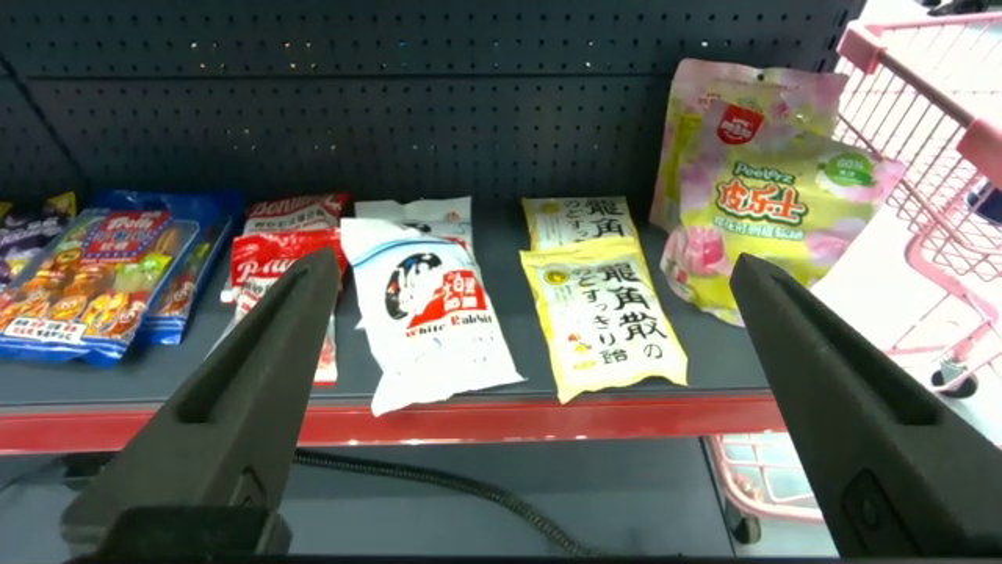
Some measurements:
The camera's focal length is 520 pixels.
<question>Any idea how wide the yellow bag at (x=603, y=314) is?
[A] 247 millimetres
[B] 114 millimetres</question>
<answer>B</answer>
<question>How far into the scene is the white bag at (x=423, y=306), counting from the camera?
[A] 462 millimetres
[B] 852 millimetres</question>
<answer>A</answer>
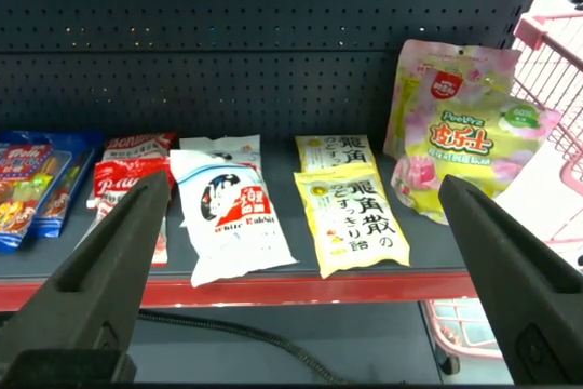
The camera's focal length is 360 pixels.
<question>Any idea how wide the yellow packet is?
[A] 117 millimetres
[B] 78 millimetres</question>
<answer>A</answer>
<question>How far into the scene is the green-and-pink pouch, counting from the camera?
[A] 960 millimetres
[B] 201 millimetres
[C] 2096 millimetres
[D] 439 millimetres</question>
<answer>D</answer>
